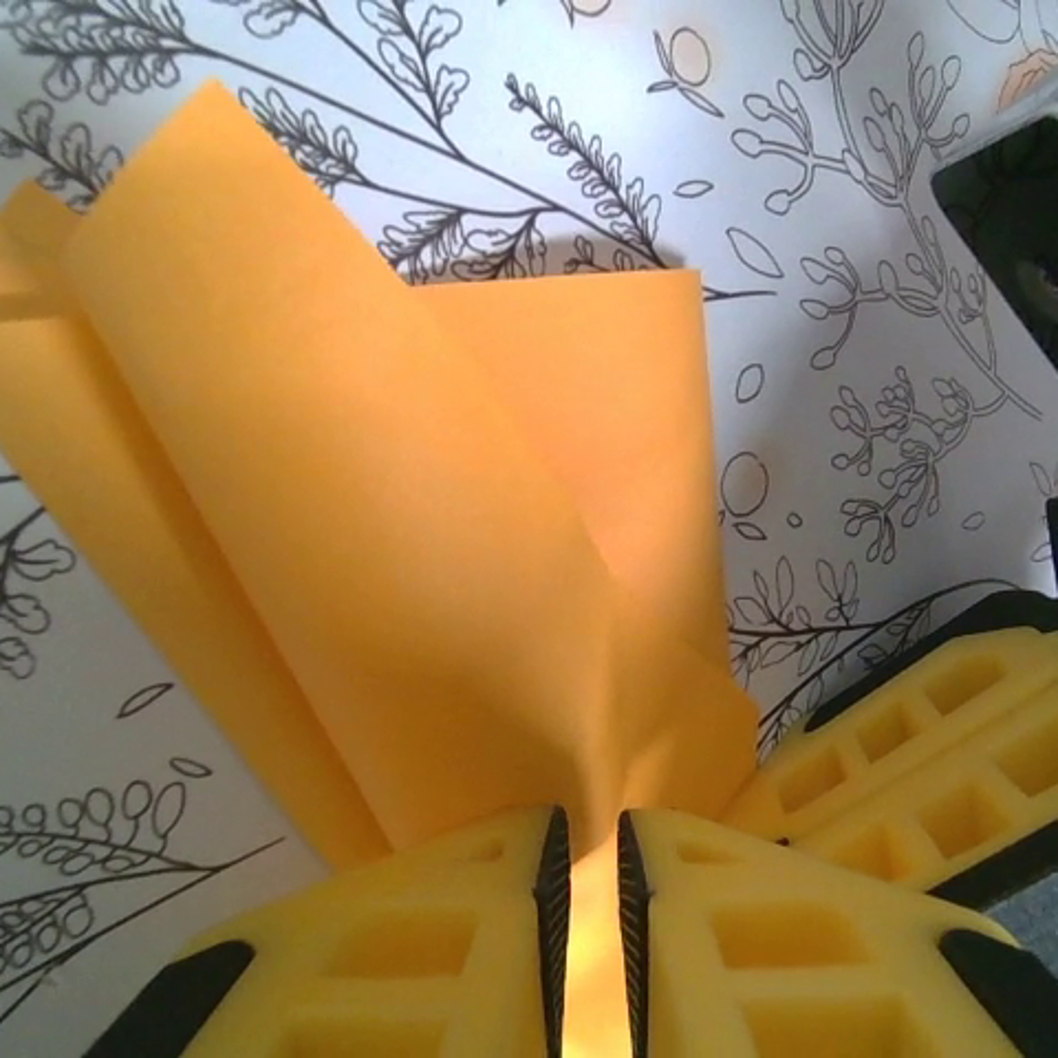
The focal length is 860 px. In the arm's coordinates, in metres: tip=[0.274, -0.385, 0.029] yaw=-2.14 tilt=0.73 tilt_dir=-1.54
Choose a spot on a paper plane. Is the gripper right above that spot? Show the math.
Paper plane: at (378, 508)
Going straight down, the gripper lands at: (582, 836)
Error right in the picture ~ -0.024 m
Error up in the picture ~ 0.038 m
Picture right, in the arm's axes = (cos(yaw), sin(yaw)) = (cos(-2.14), sin(-2.14)) = (-0.539, -0.842)
Picture up, in the arm's axes = (-sin(yaw), cos(yaw)) = (0.842, -0.539)
Move = error right * picture right + error up * picture up = -0.024 * (-0.539, -0.842) + 0.038 * (0.842, -0.539) = (0.045, 0.000) m
New position = tip + move = (0.274, -0.385) + (0.045, 0.000) = (0.319, -0.385) m
Distance to move = sqrt(0.045**2 + 0.000**2) = 0.045 m
Lined up (within 0.02 m)? 0.045 >= 0.02, so no
